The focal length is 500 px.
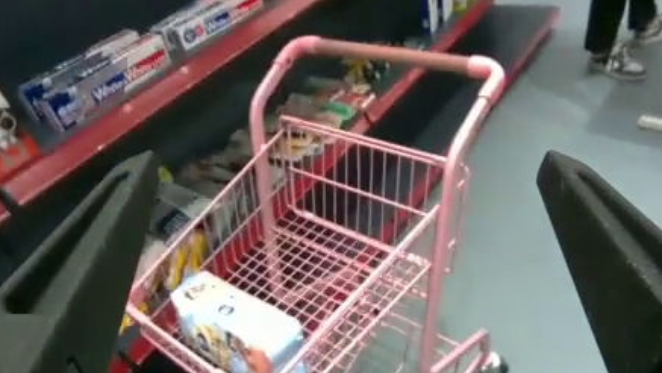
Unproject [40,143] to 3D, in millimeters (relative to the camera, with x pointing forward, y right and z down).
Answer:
(714, -434, -64)

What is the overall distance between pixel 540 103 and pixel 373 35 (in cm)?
73.9

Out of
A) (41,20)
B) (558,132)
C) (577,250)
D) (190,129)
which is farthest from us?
(558,132)

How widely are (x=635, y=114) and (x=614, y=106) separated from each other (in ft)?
0.25

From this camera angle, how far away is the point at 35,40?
0.93m

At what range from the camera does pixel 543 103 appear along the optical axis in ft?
6.55

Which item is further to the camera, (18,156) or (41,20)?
(41,20)

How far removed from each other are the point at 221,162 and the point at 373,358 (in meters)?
0.68

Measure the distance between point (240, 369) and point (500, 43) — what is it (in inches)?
79.25

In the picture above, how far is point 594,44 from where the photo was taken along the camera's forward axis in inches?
81.49

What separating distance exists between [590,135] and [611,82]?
352 millimetres

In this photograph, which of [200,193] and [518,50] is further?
[518,50]

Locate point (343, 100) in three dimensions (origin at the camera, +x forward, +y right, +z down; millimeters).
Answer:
(1403, 28, -241)

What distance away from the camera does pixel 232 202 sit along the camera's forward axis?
1091mm

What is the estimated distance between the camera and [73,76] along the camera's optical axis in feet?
2.49

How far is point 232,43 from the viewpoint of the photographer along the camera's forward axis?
925mm

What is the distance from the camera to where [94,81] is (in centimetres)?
76.1

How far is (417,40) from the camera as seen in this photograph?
163.8 cm

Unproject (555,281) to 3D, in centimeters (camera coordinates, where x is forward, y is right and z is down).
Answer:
(143.8, 62.7, 26.7)

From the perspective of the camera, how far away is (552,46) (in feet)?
7.47

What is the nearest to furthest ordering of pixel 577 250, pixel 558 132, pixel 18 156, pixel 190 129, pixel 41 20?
pixel 577 250 < pixel 18 156 < pixel 41 20 < pixel 190 129 < pixel 558 132

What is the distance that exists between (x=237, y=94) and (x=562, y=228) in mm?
1294

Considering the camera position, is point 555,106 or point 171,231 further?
point 555,106
